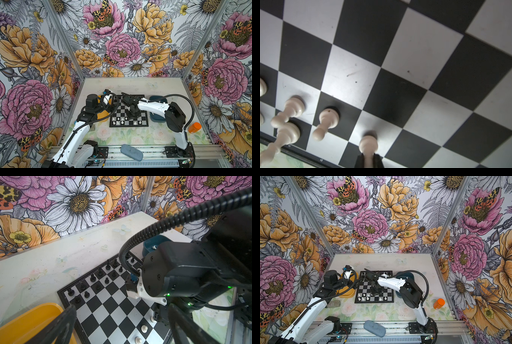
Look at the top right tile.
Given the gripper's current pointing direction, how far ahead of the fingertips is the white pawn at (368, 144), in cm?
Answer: 1.2
